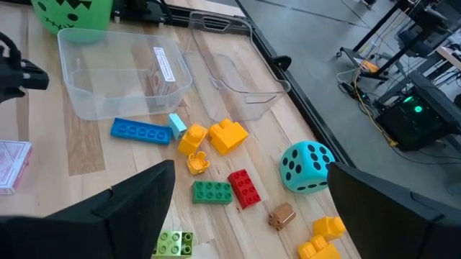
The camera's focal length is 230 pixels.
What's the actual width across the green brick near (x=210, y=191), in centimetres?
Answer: Approx. 3.5 centimetres
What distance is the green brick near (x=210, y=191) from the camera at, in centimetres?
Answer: Approx. 38.2 centimetres
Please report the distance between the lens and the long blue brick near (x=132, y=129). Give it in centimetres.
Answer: Approx. 40.4 centimetres
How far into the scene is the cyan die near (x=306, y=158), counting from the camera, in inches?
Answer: Approx. 17.2 inches
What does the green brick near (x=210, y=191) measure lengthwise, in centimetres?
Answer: Approx. 6.4 centimetres
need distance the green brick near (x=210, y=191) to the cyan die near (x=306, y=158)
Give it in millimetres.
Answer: Approx. 189 millimetres
